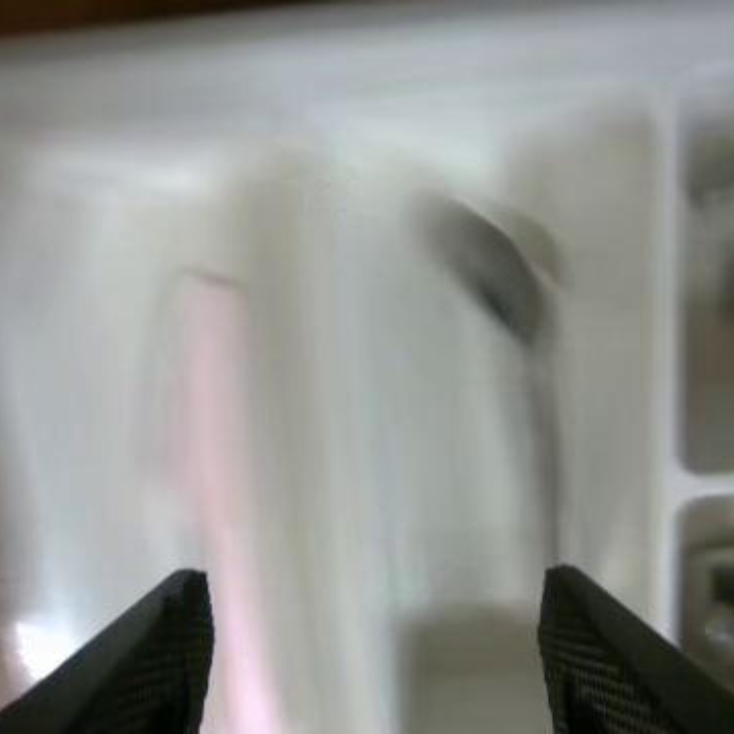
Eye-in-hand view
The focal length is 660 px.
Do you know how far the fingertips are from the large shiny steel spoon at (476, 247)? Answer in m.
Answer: roughly 0.131 m
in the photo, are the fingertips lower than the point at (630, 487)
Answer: yes
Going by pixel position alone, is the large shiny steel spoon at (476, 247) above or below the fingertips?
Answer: above
